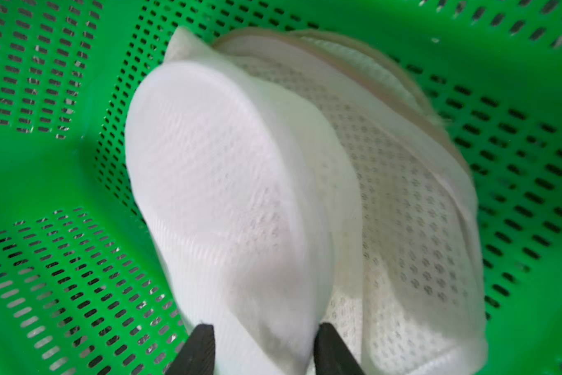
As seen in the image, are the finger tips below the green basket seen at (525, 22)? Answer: yes
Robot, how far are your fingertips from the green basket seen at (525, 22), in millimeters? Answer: approx 146 millimeters
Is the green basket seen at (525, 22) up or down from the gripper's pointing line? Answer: up
